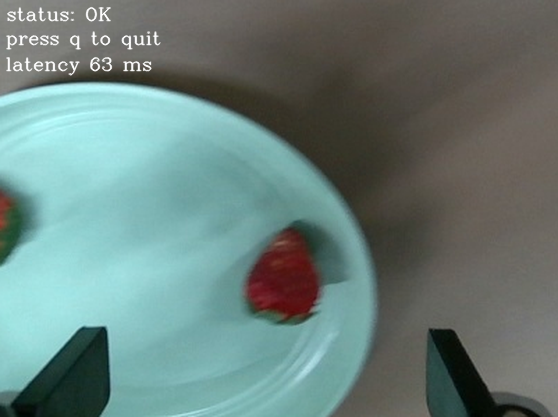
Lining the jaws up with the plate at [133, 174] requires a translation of 56 mm left and 43 mm up.
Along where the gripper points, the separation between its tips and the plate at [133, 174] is 49 mm.
